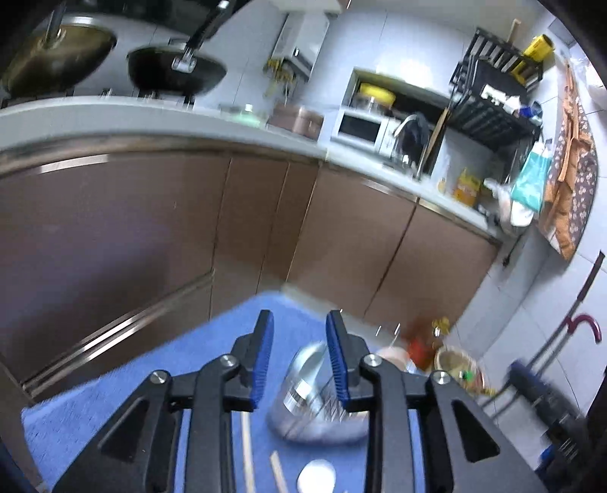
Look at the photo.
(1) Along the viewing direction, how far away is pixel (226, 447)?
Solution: Looks like 4.3 cm.
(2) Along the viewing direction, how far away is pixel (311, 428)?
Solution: Looks like 21.1 cm.
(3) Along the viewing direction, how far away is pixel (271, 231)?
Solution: Looks like 82.2 cm.
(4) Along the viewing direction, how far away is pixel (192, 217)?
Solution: Looks like 43.5 cm.
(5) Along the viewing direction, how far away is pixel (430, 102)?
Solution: Looks like 120.7 cm.
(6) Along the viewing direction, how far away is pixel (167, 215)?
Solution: Looks like 36.9 cm.
